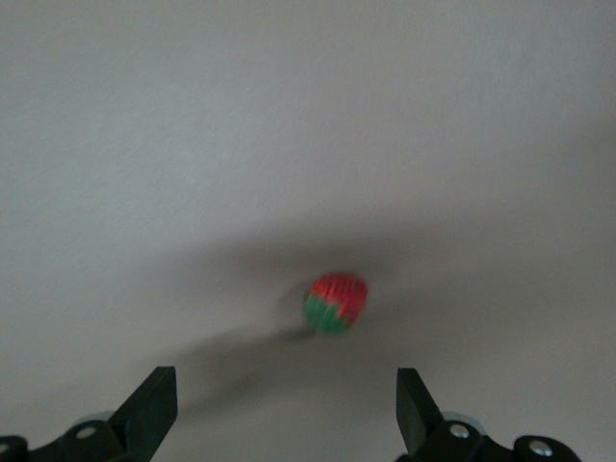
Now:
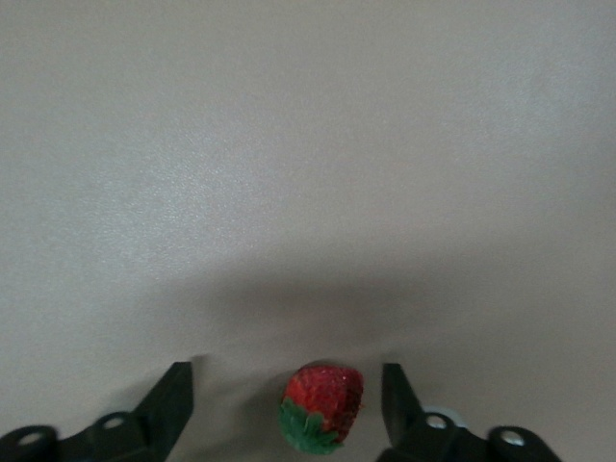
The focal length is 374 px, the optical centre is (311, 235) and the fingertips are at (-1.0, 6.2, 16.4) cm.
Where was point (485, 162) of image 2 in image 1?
[474, 125]
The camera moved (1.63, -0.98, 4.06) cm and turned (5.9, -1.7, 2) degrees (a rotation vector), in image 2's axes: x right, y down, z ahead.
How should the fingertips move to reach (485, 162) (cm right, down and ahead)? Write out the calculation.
Match in image 1: (474, 125)
Lens distortion: small
Without the rotation = (474, 125) rotated by (-5.9, 1.7, -2) degrees = (480, 159)
Shift in x = 480 - 485 = -5 px, too small to triangulate
Depth ≈ 17.6 cm
Right of the camera = (x - centre x) * depth / focal length = (485 - 311) * 17.6 / 374 = 8.2 cm
Down from the camera = (y - centre y) * depth / focal length = (162 - 235) * 17.6 / 374 = -3.4 cm
Offset = (right, down, depth) - fingertips = (8.2, -3.4, 17.6) - (-1.0, 6.2, 16.4) = (9.2, -9.6, 1.2) cm
Between the fingers? no
